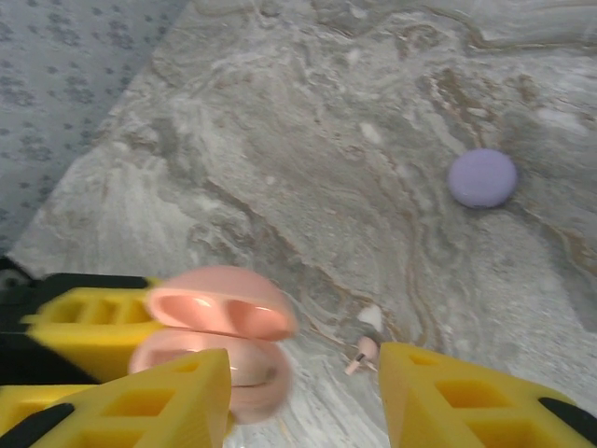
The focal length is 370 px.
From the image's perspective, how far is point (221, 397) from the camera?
8.7 cm

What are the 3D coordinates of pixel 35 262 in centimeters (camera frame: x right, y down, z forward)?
(-37.0, 5.4, 50.6)

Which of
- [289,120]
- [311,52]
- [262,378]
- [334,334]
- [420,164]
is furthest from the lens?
[311,52]

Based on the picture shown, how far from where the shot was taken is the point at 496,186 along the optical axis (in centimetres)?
27.4

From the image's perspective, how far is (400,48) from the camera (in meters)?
0.39

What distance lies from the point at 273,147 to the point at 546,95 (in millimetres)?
259

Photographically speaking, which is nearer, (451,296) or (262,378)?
(262,378)

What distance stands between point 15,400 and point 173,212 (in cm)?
34.3

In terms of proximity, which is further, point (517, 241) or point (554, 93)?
point (554, 93)

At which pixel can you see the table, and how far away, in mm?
[280,139], 407 mm

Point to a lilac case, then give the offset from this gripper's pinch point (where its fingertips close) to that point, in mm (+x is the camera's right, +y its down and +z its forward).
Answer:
(482,177), offset (141, -71, 187)

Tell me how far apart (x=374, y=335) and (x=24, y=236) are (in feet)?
1.78

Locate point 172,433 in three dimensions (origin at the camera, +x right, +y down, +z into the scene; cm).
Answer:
(-2.0, 3.3, 5.7)

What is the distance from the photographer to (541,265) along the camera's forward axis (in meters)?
0.26

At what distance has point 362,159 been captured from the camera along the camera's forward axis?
35.4 cm

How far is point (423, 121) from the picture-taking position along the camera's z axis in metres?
0.34

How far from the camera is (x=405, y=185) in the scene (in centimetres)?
32.6

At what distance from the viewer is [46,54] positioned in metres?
0.54

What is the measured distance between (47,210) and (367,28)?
0.52 m
